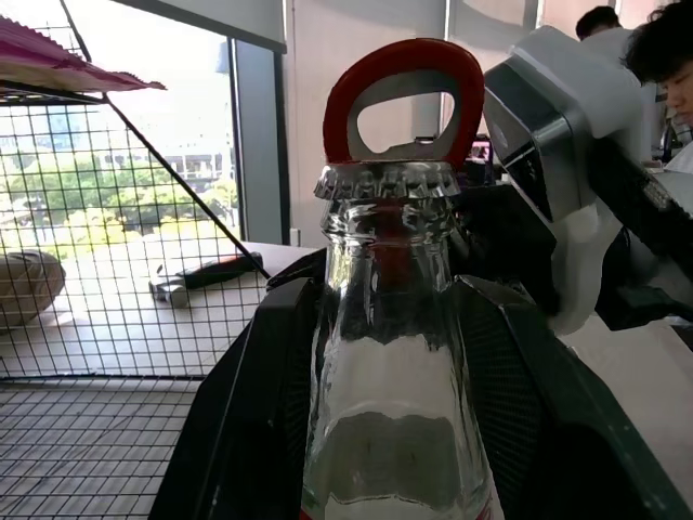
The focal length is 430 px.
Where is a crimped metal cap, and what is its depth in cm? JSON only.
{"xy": [360, 181], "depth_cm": 8.0}
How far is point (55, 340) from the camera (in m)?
0.39
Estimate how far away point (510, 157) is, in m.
0.14
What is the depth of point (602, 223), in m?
0.14
